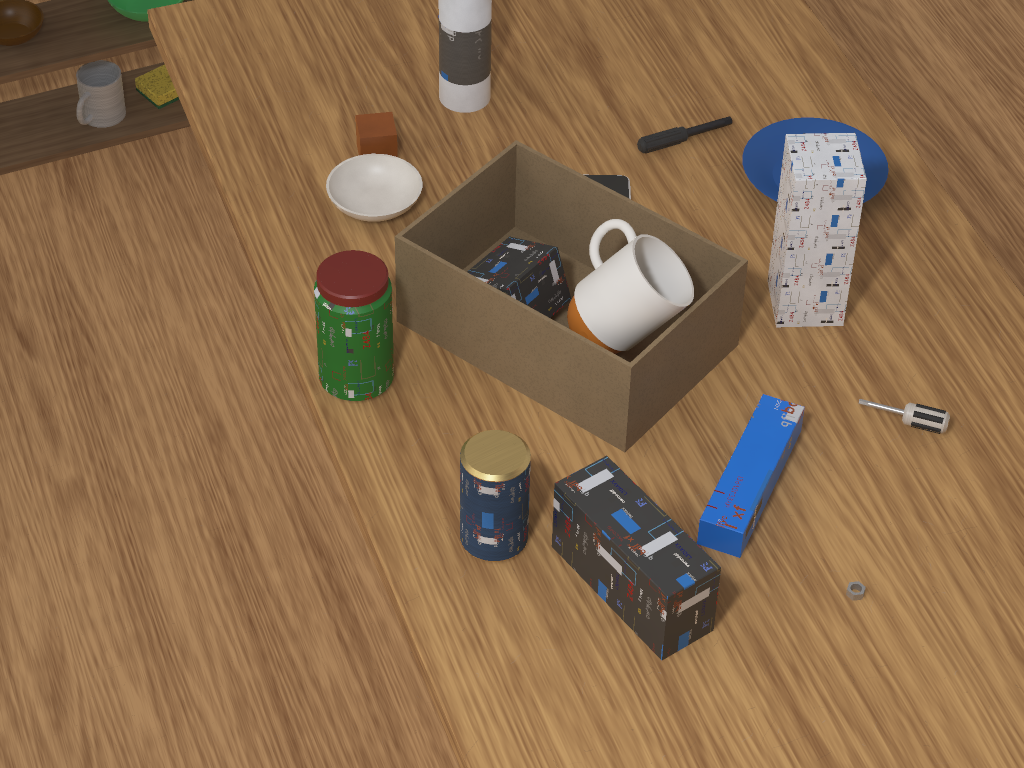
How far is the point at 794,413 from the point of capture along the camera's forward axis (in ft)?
7.895

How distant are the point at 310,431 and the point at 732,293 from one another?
4.151ft

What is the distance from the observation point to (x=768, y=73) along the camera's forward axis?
2.854 meters

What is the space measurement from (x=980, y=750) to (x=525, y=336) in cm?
60.8

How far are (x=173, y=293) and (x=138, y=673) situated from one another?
0.754 metres

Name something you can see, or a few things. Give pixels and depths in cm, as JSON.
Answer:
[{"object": "screwdriver", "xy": [917, 416], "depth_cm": 242.9}, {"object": "can", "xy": [494, 495], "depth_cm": 223.9}]

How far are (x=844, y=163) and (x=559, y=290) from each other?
0.325 meters

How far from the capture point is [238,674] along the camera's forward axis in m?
3.266

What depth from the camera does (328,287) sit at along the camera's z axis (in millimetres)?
2363

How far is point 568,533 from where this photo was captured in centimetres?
228.1

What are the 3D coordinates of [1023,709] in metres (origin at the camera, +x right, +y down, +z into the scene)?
(0.467, 0.297, 2.197)

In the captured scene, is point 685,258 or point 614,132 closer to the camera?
point 685,258

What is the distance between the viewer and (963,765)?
2.152m

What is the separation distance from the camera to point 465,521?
2.286 m

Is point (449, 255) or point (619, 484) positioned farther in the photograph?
point (449, 255)

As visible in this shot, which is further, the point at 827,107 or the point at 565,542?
the point at 827,107

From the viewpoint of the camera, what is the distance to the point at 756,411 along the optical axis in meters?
2.408

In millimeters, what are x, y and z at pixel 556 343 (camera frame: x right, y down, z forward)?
(44, -40, 2385)
